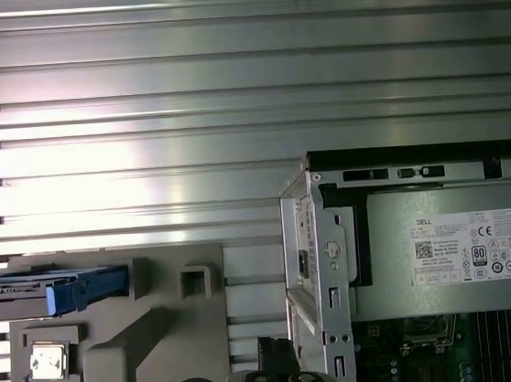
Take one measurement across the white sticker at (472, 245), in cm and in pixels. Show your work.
Physical size ≈ 4.2 cm
Edge pixels: (469, 212), (476, 281)
Size in pixels = √((476 - 469)² + (281 - 212)²) = 69 px
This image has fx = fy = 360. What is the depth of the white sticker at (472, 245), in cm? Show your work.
Depth = focal length × physical size / size in pixels = 360 × 4.2 / 69 = 21.9 cm
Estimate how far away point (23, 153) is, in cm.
37.5
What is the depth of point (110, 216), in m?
0.37
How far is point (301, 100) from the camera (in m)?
0.38
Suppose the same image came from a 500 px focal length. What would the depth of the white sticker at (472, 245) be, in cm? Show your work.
Depth = focal length × physical size / size in pixels = 500 × 4.2 / 69 = 30.4 cm
